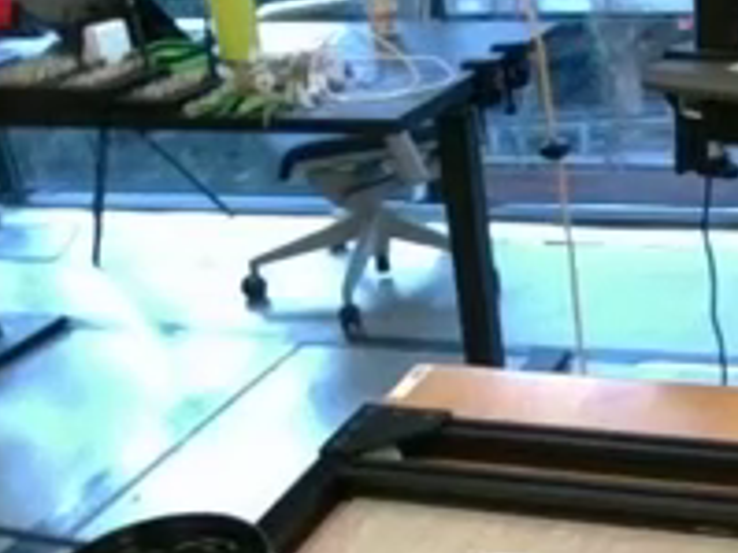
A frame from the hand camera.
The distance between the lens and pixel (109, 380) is 9.8 ft.
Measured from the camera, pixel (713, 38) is 3.3 ft away.
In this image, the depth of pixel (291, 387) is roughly 9.2 ft.
